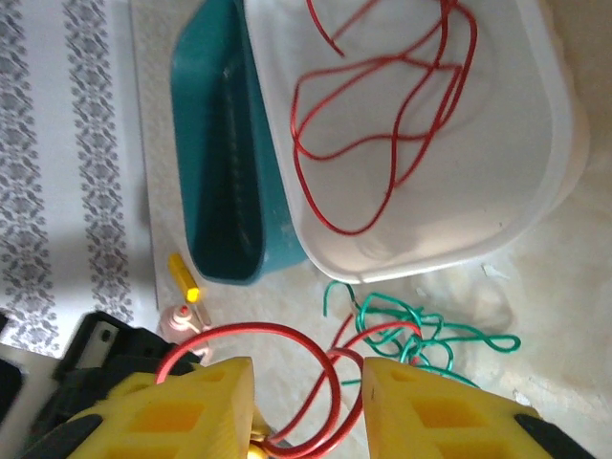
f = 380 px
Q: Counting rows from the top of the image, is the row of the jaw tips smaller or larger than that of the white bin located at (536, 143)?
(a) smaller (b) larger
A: b
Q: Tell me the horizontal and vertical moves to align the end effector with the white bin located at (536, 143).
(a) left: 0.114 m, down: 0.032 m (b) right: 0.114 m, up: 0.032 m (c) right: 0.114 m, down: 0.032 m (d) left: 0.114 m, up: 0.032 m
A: b
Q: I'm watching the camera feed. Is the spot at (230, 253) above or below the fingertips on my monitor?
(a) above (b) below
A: a
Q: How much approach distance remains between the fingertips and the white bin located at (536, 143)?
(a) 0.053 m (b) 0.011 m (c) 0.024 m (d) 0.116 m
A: d
